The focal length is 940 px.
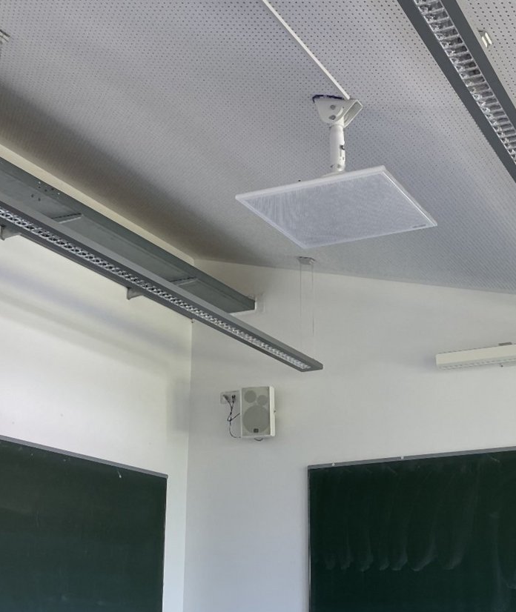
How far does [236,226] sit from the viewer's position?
21.0ft

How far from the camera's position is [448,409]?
634 centimetres

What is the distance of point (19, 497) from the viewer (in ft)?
17.9

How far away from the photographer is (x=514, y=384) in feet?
20.3

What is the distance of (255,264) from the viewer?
7.33 meters

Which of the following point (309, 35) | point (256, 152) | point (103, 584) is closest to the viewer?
point (309, 35)

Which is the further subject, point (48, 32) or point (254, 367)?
point (254, 367)

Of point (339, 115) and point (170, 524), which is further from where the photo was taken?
point (170, 524)

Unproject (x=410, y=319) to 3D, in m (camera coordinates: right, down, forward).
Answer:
(1.06, 0.09, 6.65)

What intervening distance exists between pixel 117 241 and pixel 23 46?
71.0 inches

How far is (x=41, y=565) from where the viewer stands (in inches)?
218

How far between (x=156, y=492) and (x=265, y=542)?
33.3 inches

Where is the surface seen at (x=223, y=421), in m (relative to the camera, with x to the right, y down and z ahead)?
(-0.26, 0.87, 7.14)

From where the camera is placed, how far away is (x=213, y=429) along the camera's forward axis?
7.15 m

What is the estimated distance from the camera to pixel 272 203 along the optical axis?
12.5ft

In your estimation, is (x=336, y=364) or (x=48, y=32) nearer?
(x=48, y=32)

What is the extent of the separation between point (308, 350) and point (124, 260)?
8.05 feet

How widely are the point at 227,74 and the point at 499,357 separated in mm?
2875

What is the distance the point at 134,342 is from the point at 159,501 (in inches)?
44.9

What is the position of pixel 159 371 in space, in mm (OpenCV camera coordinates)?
(-732, 486, 7000)

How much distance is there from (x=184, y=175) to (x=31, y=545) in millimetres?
2346

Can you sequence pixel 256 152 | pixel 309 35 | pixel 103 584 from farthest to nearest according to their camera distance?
pixel 103 584 > pixel 256 152 > pixel 309 35

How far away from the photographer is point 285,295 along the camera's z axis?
7.17m
